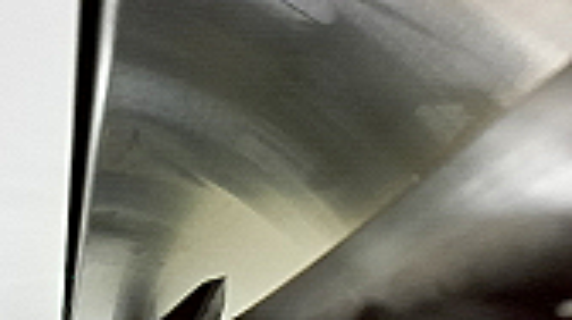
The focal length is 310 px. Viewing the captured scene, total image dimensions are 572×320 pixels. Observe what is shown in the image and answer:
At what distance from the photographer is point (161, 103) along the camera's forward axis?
0.626ft

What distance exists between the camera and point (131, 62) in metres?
0.16

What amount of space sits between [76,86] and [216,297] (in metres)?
0.13

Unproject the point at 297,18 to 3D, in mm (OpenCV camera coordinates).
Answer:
(7, -77, 167)

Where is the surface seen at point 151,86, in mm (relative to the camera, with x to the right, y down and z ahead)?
(-78, -43, 179)

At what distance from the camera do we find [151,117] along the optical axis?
196mm

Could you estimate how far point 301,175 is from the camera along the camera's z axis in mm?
282

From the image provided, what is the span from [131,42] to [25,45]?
0.139 ft

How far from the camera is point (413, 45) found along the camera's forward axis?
19.1cm

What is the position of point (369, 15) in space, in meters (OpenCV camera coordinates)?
(0.047, -0.082, 0.173)

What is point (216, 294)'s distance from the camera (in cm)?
10.6

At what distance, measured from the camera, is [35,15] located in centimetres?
12.3

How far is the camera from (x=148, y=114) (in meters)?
0.19

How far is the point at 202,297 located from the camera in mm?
101
